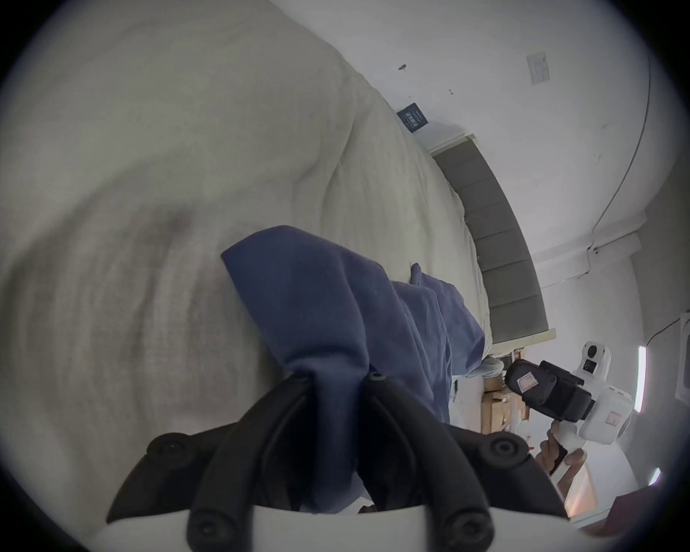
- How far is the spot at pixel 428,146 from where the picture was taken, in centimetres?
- 118.0 centimetres or so.
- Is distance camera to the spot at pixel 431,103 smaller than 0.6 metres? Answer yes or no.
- No.
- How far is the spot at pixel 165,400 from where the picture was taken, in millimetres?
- The depth is 61 millimetres.
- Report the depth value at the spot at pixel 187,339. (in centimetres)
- It's about 7.7 centimetres away.
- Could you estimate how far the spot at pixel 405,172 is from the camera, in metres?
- Depth: 0.432 metres.
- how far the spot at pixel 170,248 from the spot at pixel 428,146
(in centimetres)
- It's about 151.7 centimetres.
